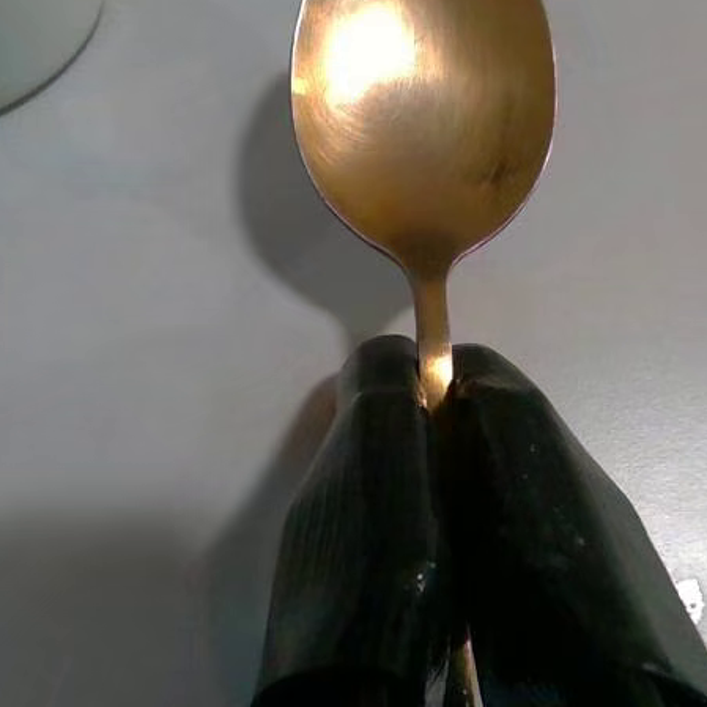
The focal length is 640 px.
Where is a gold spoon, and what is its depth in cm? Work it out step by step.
Pixel: (421, 109)
Endpoints: (312, 179), (537, 179)
Size in the image = 537 − 312 = 225 px
Physical size ≈ 3.7 cm
Depth = focal length × physical size ÷ size in the image = 640 × 3.7 ÷ 225 = 10.5 cm
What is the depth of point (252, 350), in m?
0.118
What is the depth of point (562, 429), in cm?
7.2
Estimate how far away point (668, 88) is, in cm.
13.7
